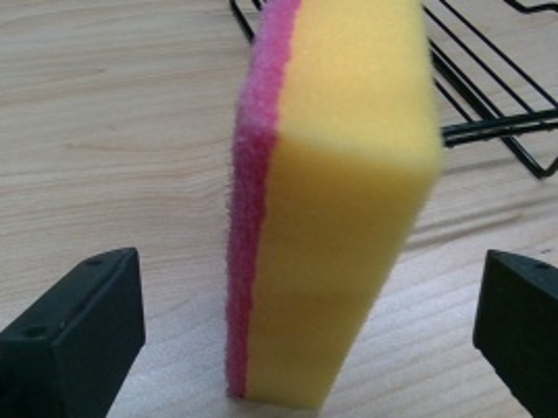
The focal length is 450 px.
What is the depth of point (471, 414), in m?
0.152
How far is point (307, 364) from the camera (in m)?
0.118
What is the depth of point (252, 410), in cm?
14.7
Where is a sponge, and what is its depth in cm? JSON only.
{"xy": [338, 140], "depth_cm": 6.3}
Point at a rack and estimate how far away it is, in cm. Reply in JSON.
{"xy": [469, 75], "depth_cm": 27.4}
